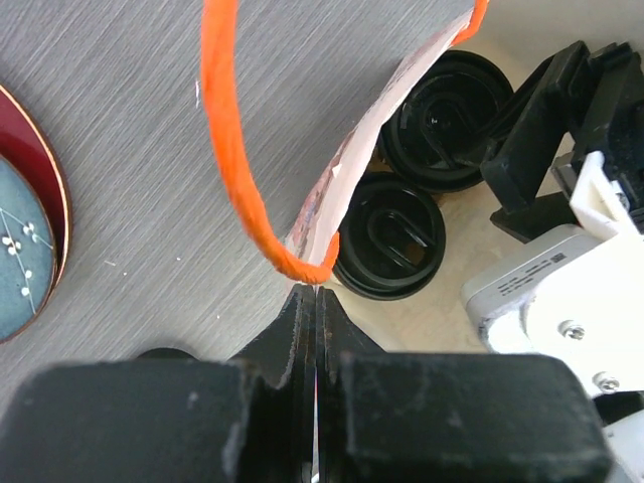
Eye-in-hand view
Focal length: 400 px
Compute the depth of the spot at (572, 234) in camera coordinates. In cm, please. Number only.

14.9

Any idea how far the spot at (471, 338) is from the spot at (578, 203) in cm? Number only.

34.2

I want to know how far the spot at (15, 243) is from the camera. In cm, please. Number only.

36.2

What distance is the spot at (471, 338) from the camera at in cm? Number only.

44.4

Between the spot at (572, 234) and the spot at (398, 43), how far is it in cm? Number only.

28.4

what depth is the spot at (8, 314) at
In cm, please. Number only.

36.8

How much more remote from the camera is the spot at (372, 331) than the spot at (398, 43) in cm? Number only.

6.9

